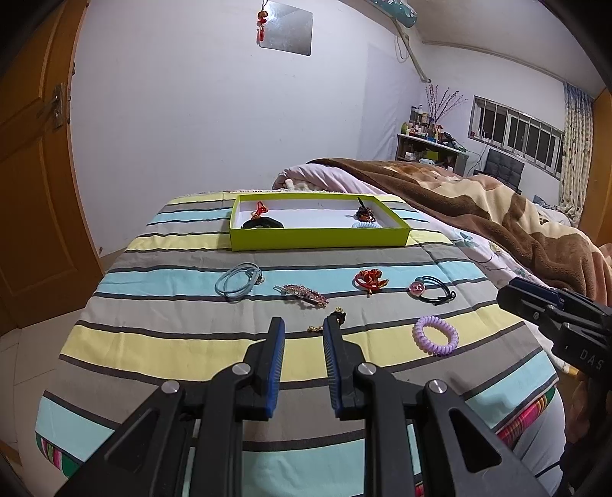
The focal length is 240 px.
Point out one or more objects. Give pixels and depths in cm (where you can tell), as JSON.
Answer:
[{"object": "green tray", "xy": [319, 237], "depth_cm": 32.9}, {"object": "red knot ornament", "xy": [370, 281], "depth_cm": 27.2}, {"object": "blue hair tie", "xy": [237, 285]}, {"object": "pink rhinestone clip", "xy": [306, 294], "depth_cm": 25.4}]

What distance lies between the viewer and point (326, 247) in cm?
34.1

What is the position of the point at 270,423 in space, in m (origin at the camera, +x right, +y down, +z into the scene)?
(-0.023, 0.114, 0.138)

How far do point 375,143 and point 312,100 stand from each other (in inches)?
34.78

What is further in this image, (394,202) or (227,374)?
(394,202)

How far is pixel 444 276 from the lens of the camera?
30.4 centimetres

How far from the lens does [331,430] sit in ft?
0.45

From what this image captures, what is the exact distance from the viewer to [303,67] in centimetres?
116.9

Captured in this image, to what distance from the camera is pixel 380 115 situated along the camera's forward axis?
1829 millimetres

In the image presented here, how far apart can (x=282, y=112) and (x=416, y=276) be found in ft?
4.67

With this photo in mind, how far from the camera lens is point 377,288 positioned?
0.27 meters

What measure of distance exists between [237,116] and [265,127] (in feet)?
0.67

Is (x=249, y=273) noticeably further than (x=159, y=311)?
Yes

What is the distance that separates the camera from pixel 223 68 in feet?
2.98

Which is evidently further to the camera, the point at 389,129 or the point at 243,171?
the point at 389,129

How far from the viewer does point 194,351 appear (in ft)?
0.60

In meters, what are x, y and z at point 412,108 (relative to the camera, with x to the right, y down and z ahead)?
(1.269, -1.780, 2.059)

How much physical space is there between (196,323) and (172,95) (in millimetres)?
1252
